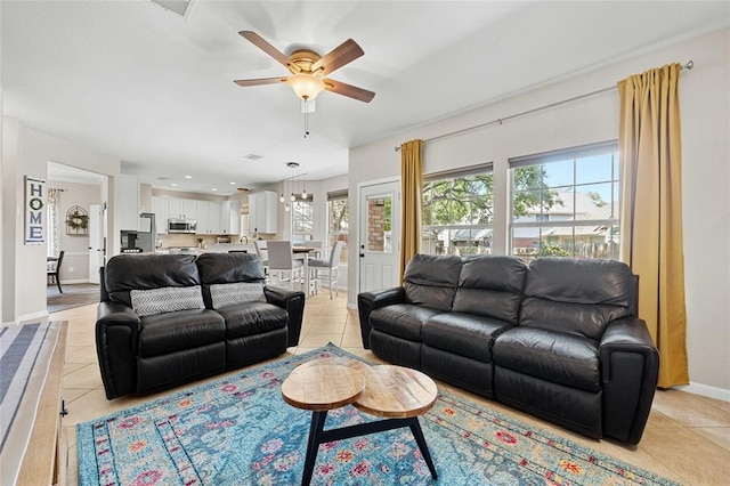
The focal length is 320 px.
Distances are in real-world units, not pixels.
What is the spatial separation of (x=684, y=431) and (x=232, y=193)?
1026 cm

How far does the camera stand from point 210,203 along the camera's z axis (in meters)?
9.73

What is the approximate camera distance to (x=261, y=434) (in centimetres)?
183

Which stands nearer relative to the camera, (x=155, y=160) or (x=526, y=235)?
(x=526, y=235)

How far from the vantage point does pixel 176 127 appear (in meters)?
4.16

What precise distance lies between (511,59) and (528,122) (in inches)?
30.8

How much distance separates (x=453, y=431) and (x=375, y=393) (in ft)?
2.27

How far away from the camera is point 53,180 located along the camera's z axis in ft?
23.8

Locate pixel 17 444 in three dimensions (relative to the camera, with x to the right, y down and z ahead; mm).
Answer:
(-774, 448, 702)

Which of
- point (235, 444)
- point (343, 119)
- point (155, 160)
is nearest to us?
point (235, 444)

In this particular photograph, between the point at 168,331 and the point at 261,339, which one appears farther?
the point at 261,339

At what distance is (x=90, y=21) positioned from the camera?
2.15 metres

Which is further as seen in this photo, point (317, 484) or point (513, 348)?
point (513, 348)

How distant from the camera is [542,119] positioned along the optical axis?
3.13 meters

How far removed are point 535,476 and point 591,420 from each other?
1.74ft

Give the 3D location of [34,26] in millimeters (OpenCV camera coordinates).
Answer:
(-2312, -1513, 2207)

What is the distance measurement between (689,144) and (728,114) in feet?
0.84

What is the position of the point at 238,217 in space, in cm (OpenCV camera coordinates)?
(-379, -77, 948)

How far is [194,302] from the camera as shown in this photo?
2863 mm

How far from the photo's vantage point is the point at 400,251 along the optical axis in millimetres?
4223

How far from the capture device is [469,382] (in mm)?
2277

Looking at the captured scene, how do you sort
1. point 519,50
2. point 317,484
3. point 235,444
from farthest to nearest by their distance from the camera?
1. point 519,50
2. point 235,444
3. point 317,484

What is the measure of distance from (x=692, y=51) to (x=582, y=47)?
77cm
